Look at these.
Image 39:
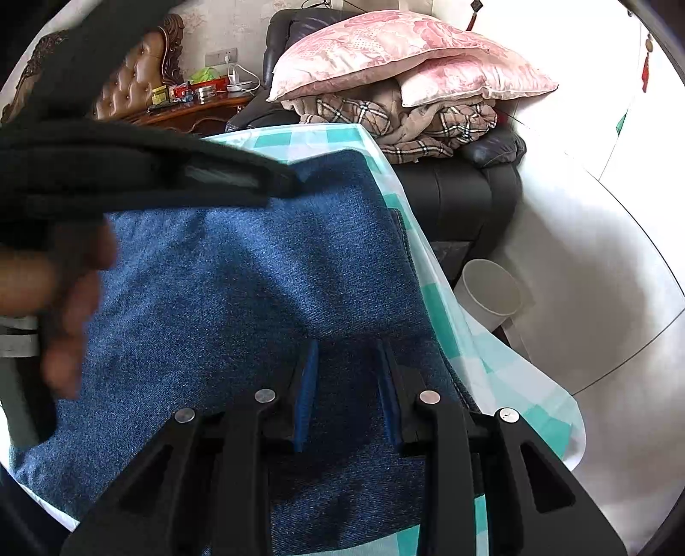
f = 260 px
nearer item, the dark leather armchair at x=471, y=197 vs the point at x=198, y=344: The point at x=198, y=344
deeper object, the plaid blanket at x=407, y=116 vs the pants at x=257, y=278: The plaid blanket
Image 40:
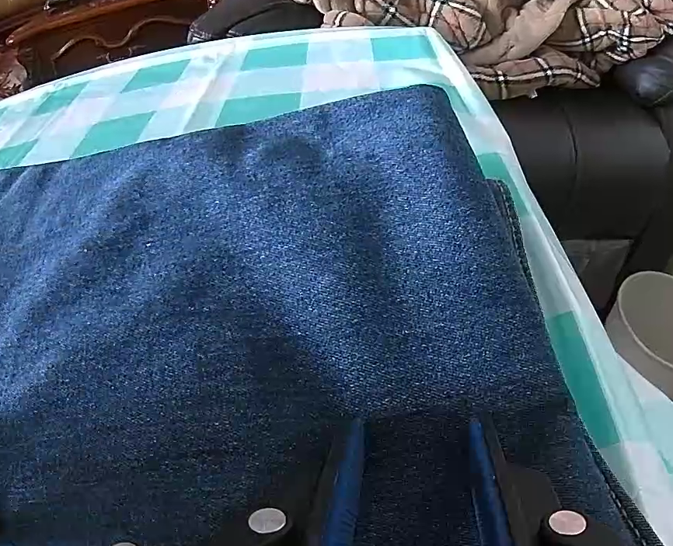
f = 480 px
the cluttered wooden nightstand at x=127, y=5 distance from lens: 87.3 cm
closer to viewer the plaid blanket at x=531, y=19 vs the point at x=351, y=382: The point at x=351, y=382
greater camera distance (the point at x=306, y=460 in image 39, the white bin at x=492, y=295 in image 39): The white bin at x=492, y=295 in image 39
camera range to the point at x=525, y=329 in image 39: 74.9 cm
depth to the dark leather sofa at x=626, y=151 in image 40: 60.9 cm
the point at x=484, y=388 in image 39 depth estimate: 13.8 cm
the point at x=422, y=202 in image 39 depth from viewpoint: 62.9 cm
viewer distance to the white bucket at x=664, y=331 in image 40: 71.7 cm
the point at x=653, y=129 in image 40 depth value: 61.2 cm
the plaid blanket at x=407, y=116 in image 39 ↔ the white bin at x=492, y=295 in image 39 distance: 62.1 cm
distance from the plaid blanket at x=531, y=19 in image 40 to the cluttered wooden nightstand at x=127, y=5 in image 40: 83.1 cm
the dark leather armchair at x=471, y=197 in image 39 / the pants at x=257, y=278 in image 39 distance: 69.0 cm
